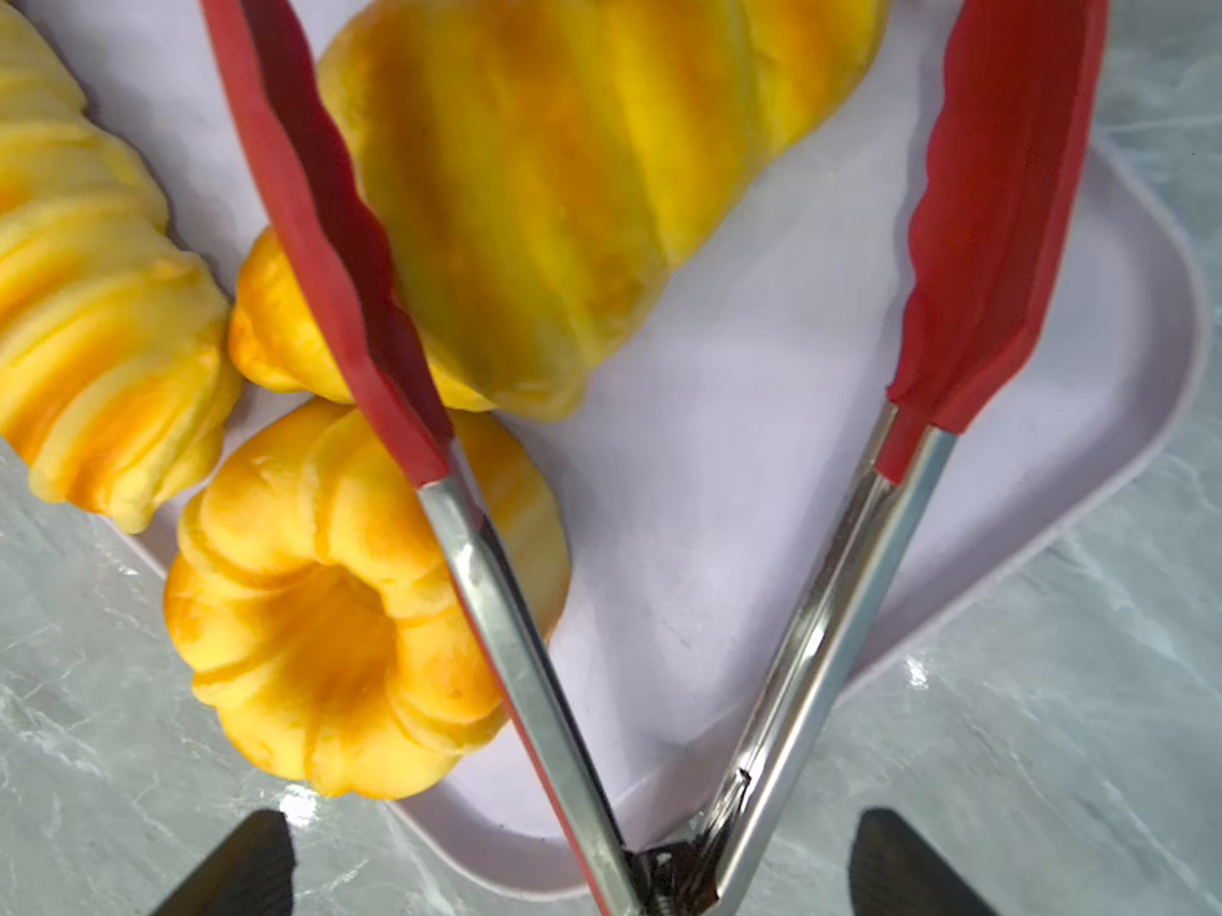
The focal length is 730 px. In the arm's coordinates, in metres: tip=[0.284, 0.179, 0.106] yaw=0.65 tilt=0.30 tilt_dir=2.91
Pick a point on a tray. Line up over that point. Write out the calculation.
Tray: pixel (698, 466)
Going straight down, the gripper lands at: (648, 562)
Offset right in the image ≈ 0.012 m
Offset up in the image ≈ 0.024 m
Image right, in the arm's axes = (cos(yaw), sin(yaw)) = (cos(0.65), sin(0.65)) = (0.796, 0.605)
Image up, in the arm's axes = (-sin(yaw), cos(yaw)) = (-0.605, 0.796)
Move = offset right · image right + offset up · image up = 0.012 · (0.796, 0.605) + 0.024 · (-0.605, 0.796) = (-0.005, 0.026) m
Target = tip + move = (0.284, 0.179) + (-0.005, 0.026) = (0.279, 0.205) m
Length of the move = √((-0.005)² + 0.026²) = 0.026 m
Already lined up (within 0.02 m)? 0.026 ≥ 0.02, so no
